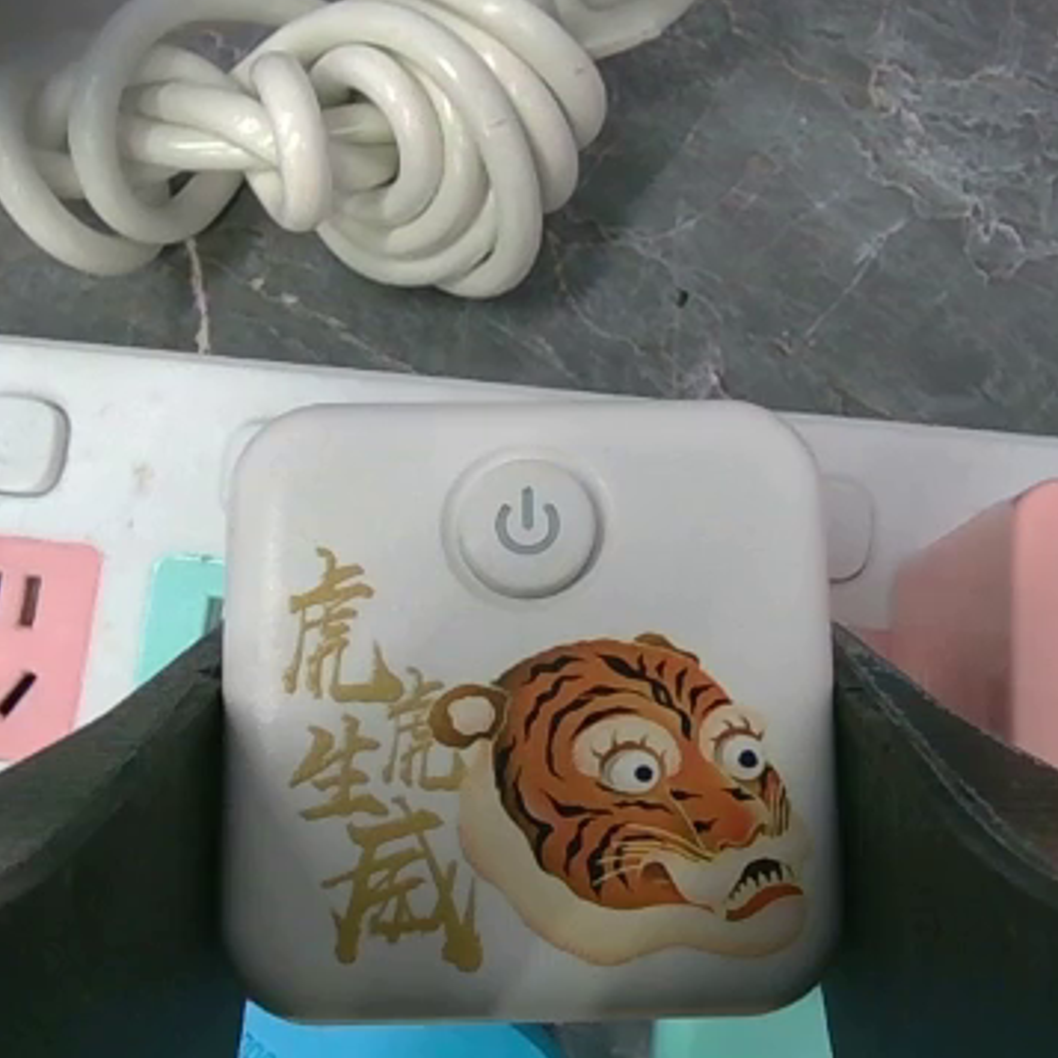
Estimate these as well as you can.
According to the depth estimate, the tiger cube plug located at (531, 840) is 0.111 m from the camera.
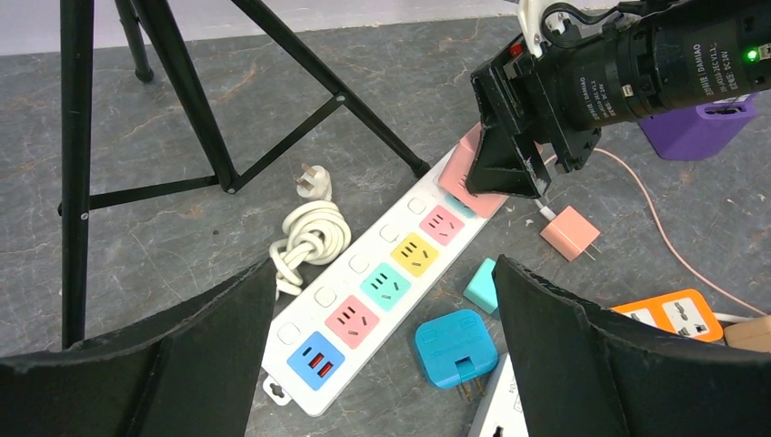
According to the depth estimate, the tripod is 0.248 m from the camera.
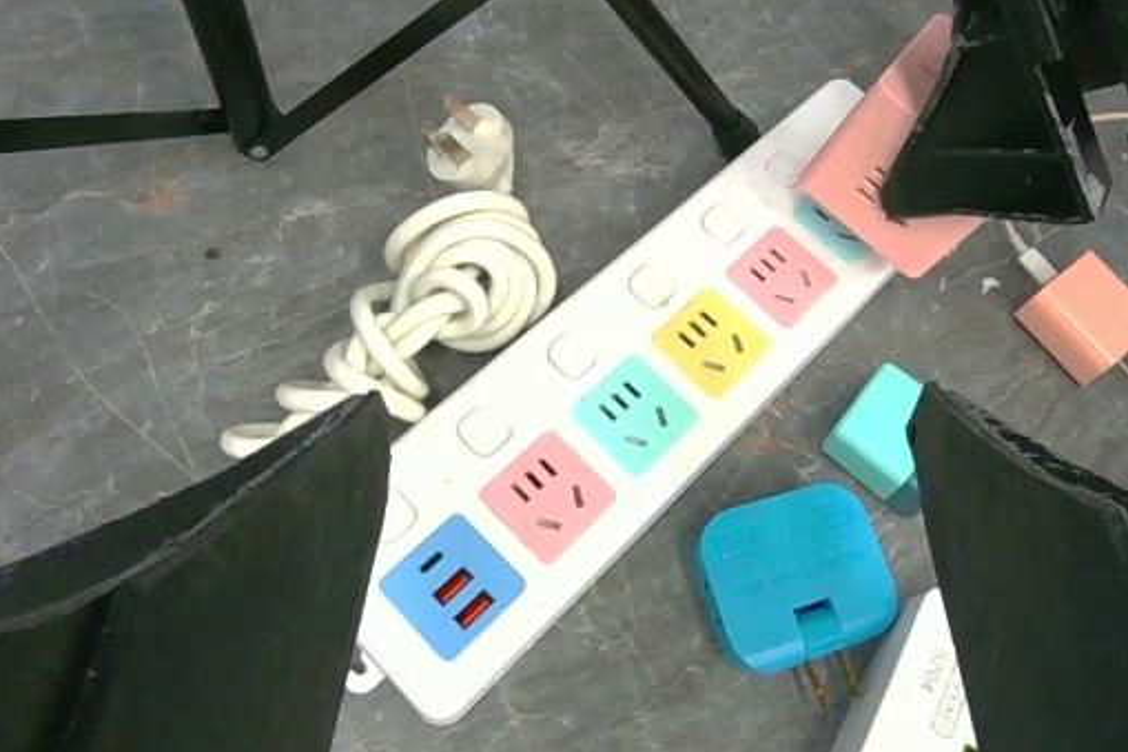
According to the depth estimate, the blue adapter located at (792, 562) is 0.338 m from the camera.
